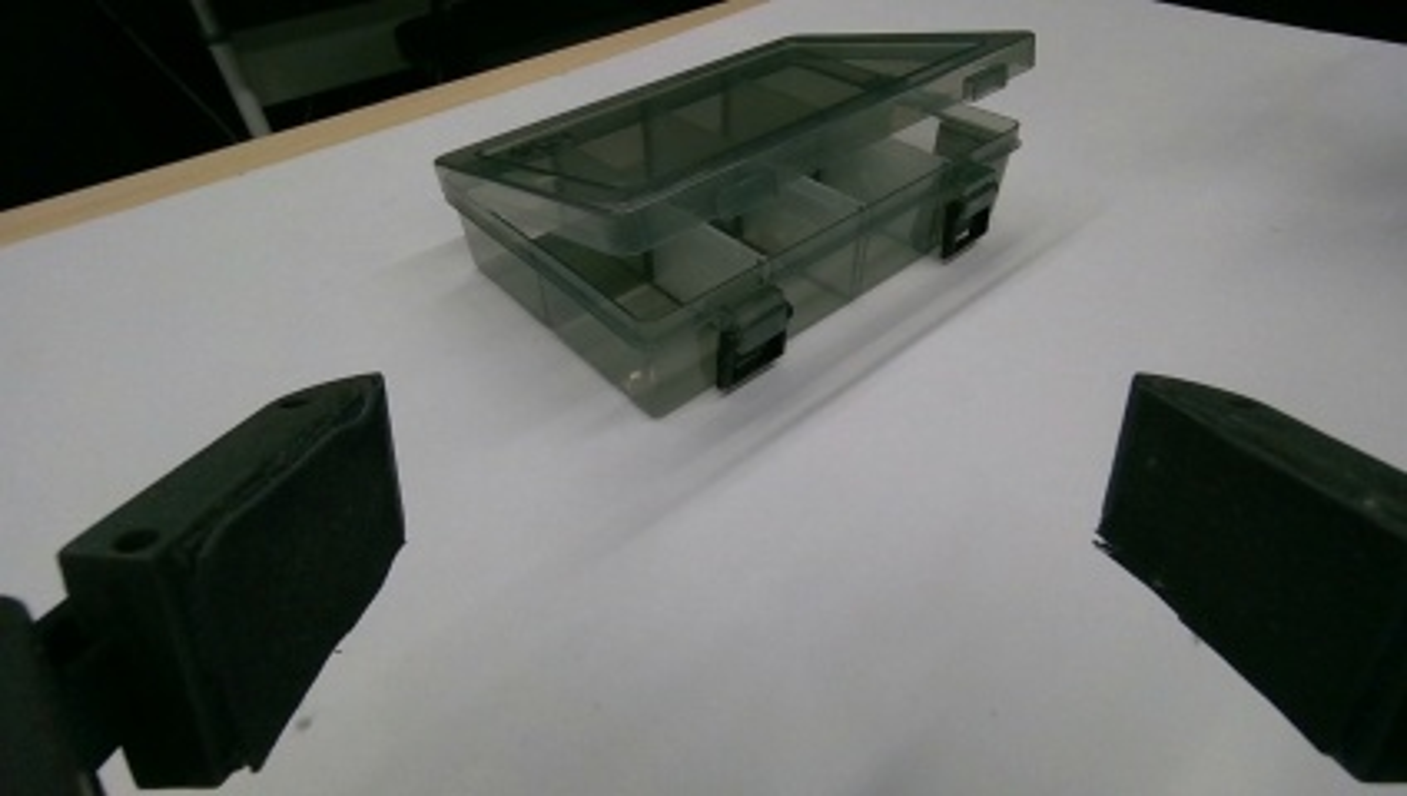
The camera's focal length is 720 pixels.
i need the depth for the box at (685, 213) Approximately 0.216 m
Would you say the box at (685, 213) is wider than 0.4 m? Write 1 for yes and 0 for no. 0
What distance separates the black latch at (754, 330) from the camera? Approximately 0.227 m
